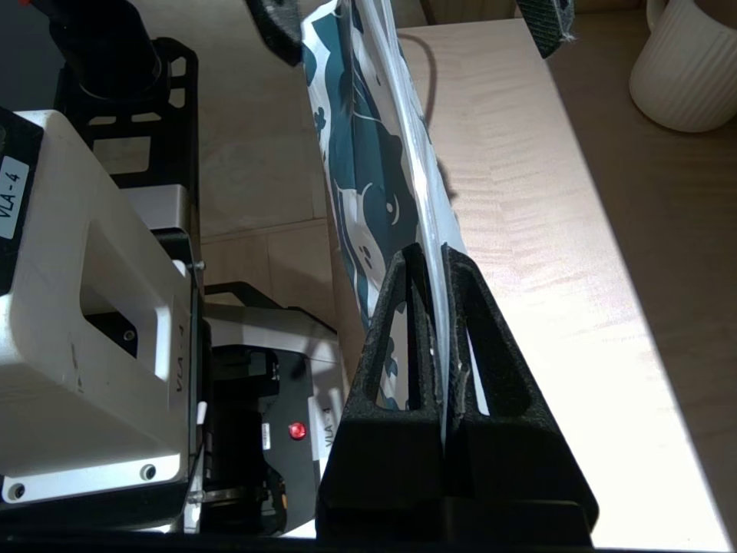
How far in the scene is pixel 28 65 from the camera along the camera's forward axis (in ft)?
1.799

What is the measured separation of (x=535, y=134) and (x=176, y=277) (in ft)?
1.080

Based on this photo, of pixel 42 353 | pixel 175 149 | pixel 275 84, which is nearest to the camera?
pixel 42 353

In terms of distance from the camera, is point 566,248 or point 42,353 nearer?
point 42,353

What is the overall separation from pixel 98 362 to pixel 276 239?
0.960 meters

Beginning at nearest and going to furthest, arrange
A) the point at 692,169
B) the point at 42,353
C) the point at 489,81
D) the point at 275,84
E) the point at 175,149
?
the point at 42,353 < the point at 692,169 < the point at 489,81 < the point at 175,149 < the point at 275,84

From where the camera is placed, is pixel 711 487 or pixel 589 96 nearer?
pixel 711 487

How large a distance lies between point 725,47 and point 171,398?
480mm

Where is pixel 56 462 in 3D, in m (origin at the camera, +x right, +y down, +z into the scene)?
(-0.219, 0.131, 0.355)

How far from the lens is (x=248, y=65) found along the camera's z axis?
1495 millimetres

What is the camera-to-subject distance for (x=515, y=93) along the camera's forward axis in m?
0.424

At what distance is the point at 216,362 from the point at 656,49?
2.528 ft

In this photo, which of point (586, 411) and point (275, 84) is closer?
point (586, 411)

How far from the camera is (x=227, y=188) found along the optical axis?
1.298 m

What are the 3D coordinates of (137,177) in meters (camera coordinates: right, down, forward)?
(-0.235, -0.101, 0.513)

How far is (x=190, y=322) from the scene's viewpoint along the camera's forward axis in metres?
0.461

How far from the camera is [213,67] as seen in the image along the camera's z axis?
4.947 ft

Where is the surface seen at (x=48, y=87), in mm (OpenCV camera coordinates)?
(-347, -206, 551)

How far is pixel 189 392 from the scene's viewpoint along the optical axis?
43.4cm

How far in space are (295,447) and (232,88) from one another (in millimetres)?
1085

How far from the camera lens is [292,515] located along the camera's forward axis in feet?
2.518

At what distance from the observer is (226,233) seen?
1.240 m

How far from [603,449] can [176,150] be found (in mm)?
478
